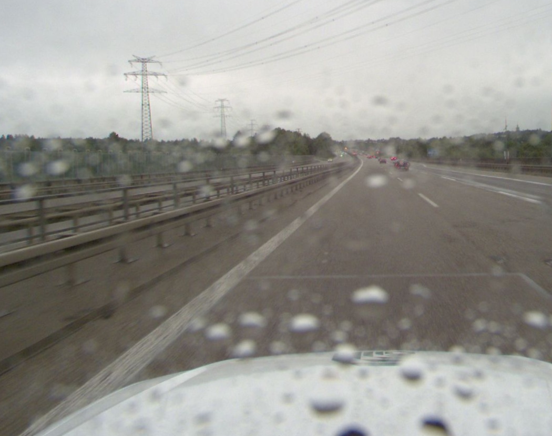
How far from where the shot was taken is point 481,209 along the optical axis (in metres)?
14.1

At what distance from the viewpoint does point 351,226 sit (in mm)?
11579

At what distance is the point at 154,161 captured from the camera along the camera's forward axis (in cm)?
6225

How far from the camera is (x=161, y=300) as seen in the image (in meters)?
6.14

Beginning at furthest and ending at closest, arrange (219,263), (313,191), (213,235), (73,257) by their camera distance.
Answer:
(313,191) → (213,235) → (219,263) → (73,257)

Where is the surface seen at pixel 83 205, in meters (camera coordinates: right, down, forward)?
(-4.00, -0.33, 11.97)

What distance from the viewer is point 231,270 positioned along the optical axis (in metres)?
7.61

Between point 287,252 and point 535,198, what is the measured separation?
12397 millimetres

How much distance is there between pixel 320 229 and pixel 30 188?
3527cm

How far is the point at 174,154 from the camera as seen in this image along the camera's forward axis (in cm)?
6812

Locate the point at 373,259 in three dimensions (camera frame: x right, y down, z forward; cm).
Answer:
(154, 63, 779)

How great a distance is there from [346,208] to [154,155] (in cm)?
4934

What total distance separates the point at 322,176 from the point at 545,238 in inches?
1108

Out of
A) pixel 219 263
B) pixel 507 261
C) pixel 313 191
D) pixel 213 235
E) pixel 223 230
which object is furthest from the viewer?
pixel 313 191

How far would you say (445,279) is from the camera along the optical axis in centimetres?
633

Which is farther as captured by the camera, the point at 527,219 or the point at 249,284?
the point at 527,219

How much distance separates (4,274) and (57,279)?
1.92m

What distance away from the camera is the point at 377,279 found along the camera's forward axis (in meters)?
6.46

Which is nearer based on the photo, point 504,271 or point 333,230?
point 504,271

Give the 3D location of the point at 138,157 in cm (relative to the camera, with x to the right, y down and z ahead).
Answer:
(-1426, -669, 5843)

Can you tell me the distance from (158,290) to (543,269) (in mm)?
4968

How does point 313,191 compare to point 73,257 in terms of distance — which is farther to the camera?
point 313,191

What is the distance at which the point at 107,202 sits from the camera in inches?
484
